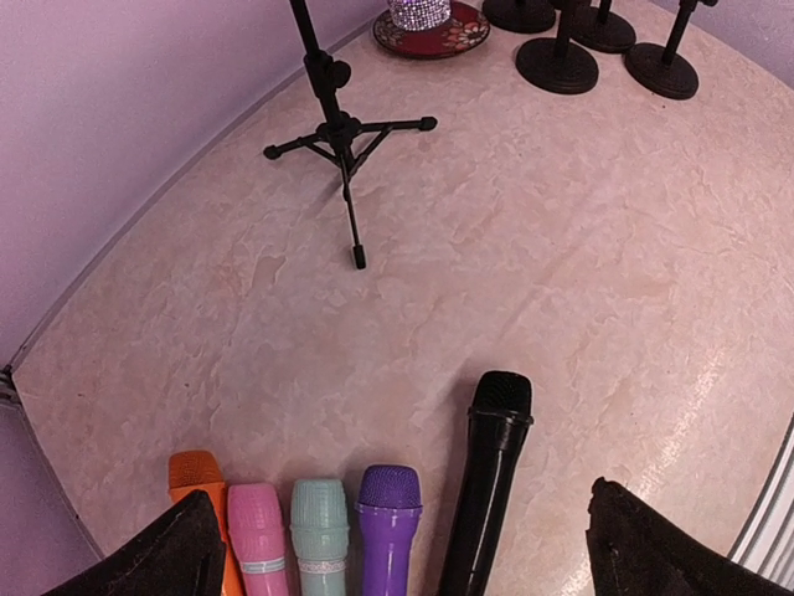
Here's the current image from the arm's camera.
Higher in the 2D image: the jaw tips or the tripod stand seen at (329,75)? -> The tripod stand seen at (329,75).
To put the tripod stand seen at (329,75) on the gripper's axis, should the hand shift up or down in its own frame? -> Up.
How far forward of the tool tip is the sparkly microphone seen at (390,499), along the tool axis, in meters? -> 0.129 meters.
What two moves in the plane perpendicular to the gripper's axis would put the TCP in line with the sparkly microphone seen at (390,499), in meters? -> Left 0.006 meters, down 0.160 meters.
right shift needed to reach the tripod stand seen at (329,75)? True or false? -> False.
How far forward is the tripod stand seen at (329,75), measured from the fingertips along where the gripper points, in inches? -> 11.3 inches.
